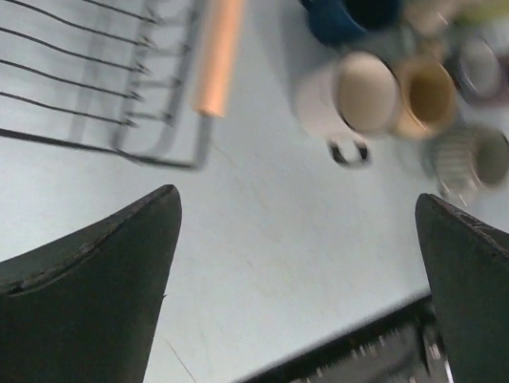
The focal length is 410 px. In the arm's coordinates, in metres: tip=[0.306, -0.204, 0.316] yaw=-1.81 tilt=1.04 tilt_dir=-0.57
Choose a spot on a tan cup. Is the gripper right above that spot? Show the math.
Tan cup: at (428, 110)
Where the gripper would land: (152, 192)
Error right in the image ≈ 0.334 m
Error up in the image ≈ 0.103 m
Image right, in the arm's axes = (cos(yaw), sin(yaw)) = (cos(-1.81), sin(-1.81)) = (-0.237, -0.972)
Image up, in the arm's axes = (-sin(yaw), cos(yaw)) = (0.972, -0.237)
Move = error right · image right + error up · image up = 0.334 · (-0.237, -0.972) + 0.103 · (0.972, -0.237) = (0.021, -0.349) m
Goal = tip + move = (0.306, -0.204) + (0.021, -0.349) = (0.327, -0.553) m
Distance to move = √(0.021² + (-0.349)²) = 0.350 m
Lined up (within 0.02 m)? 0.350 ≥ 0.02, so no
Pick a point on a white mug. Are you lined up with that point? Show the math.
White mug: at (367, 94)
Where the gripper would land: (152, 192)
Error right in the image ≈ 0.220 m
Error up in the image ≈ 0.109 m
Image right, in the arm's axes = (cos(yaw), sin(yaw)) = (cos(-1.81), sin(-1.81)) = (-0.237, -0.972)
Image up, in the arm's axes = (-sin(yaw), cos(yaw)) = (0.972, -0.237)
Move = error right · image right + error up · image up = 0.220 · (-0.237, -0.972) + 0.109 · (0.972, -0.237) = (0.054, -0.240) m
Goal = tip + move = (0.306, -0.204) + (0.054, -0.240) = (0.360, -0.444) m
Distance to move = √(0.054² + (-0.240)²) = 0.246 m
Lined up (within 0.02 m)? 0.246 ≥ 0.02, so no
